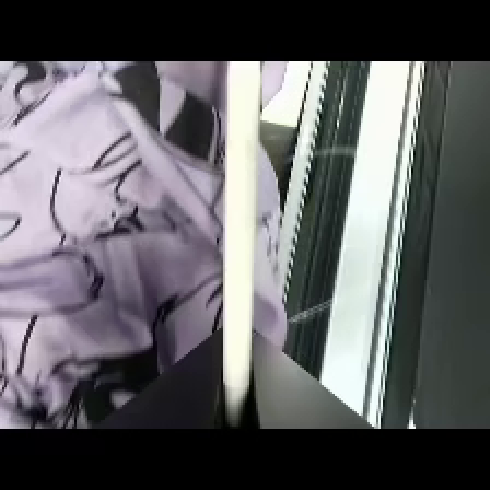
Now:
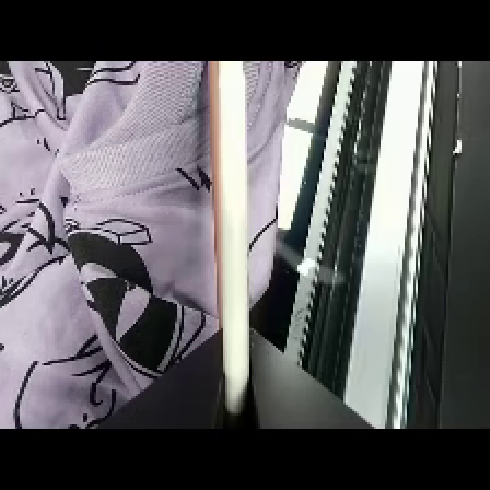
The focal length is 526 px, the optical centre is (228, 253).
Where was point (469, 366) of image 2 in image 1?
[455, 169]
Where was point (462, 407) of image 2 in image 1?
[447, 204]
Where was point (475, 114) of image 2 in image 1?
out of view
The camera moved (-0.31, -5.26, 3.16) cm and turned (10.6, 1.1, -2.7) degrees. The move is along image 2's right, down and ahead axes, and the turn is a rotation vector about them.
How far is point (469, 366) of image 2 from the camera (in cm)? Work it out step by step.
Match in image 1: (455, 169)
Lens distortion: small
Corrected for the turn = (455, 169) rotated by (-10.6, -1.1, 2.7) degrees = (442, 278)
Parallax in y = 278 - 366 = -88 px
Pixels from centre = 278 - 253 = 25 px
Depth = (focal length * move down - pixels from centre * move ahead) / parallax = (526 * (-5.26) - 25 * 3.16) / (-88) = (-2766.76 - 79) / (-88) = -2845.76 / (-88) = 32.3 cm
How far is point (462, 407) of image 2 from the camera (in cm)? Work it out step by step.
Match in image 1: (447, 204)
Lens distortion: small
Corrected for the turn = (447, 204) rotated by (-10.6, -1.1, 2.7) degrees = (435, 312)
Parallax in y = 312 - 407 = -95 px
Pixels from centre = 312 - 253 = 59 px
Depth = (focal length * move down - pixels from centre * move ahead) / parallax = (526 * (-5.26) - 59 * 3.16) / (-95) = (-2766.76 - 186.44) / (-95) = -2953.2 / (-95) = 31.1 cm
